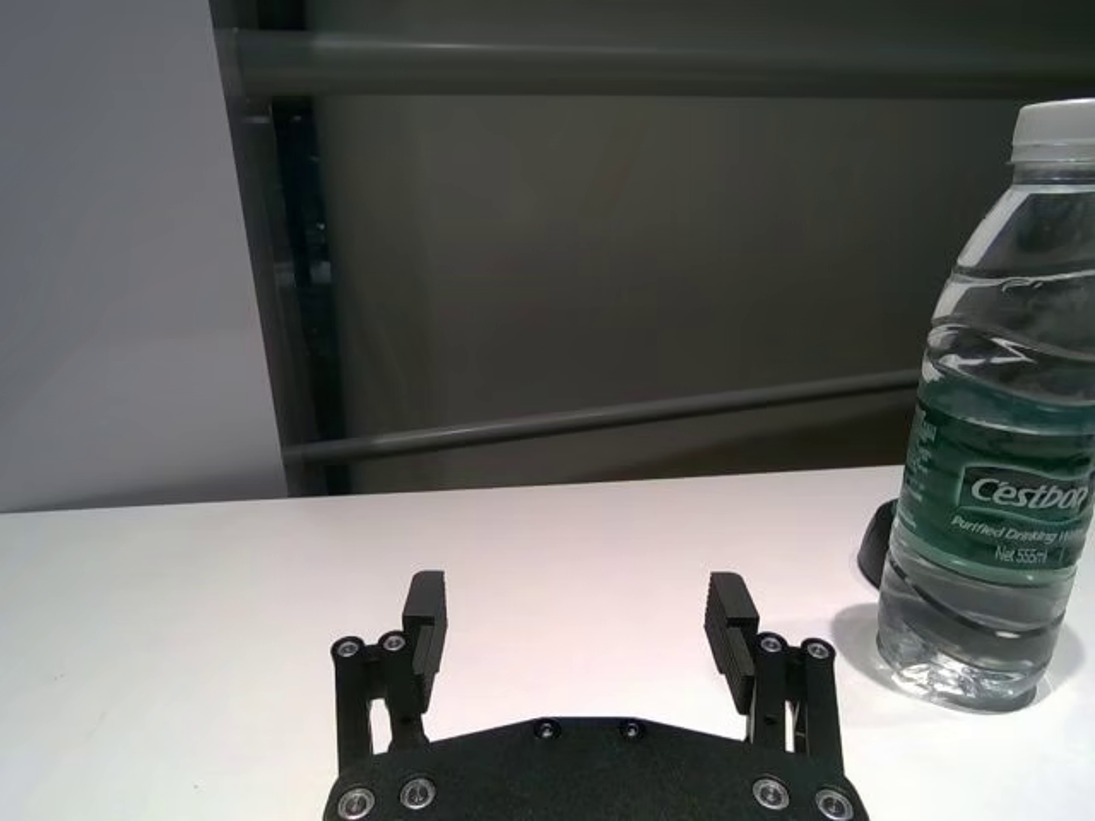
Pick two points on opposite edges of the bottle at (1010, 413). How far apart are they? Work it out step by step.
Physical span ≈ 22.9 cm
Edge pixels: (957, 704), (1069, 102)
Apparent span = √((1069 - 957)² + (704 - 102)²) = 612 px
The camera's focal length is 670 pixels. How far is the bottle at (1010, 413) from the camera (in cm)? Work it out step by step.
Distance from the camera = focal length · physical span / apparent span = 670 · 22.9 / 612 = 25.1 cm
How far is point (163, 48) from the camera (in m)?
0.406
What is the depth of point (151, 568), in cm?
39.8
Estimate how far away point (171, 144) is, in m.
0.424
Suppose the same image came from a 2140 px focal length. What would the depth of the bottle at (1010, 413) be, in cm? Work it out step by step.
Distance from the camera = focal length · physical span / apparent span = 2140 · 22.9 / 612 = 80.1 cm
